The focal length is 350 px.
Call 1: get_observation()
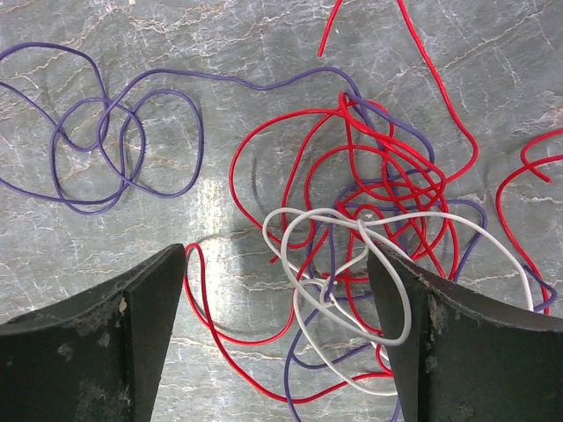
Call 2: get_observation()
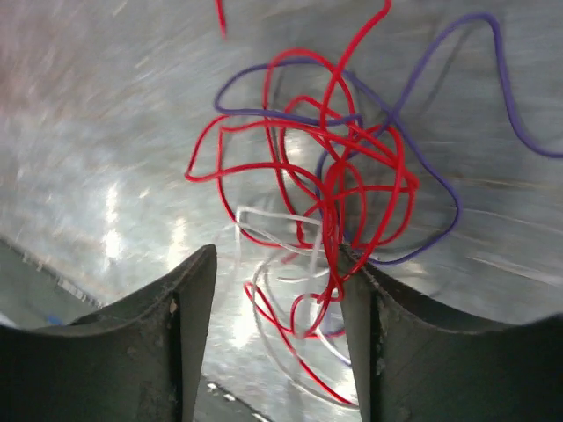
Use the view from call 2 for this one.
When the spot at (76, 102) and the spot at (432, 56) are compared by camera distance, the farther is the spot at (76, 102).
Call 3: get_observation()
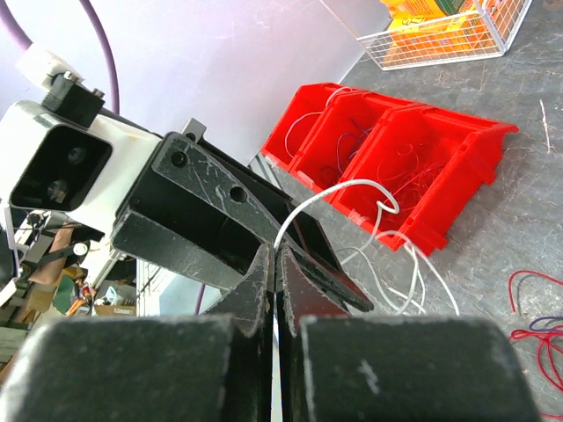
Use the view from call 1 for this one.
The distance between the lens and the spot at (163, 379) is 20.0 centimeters.
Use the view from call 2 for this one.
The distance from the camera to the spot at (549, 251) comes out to 12.2 centimeters.
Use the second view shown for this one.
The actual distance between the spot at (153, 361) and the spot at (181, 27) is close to 14.0 centimeters.
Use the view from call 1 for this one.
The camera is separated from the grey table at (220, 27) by 17.7 centimeters.
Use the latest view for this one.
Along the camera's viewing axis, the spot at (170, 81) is 64.7 centimeters out.
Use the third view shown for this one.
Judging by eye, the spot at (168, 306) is 84.2 centimeters from the camera.
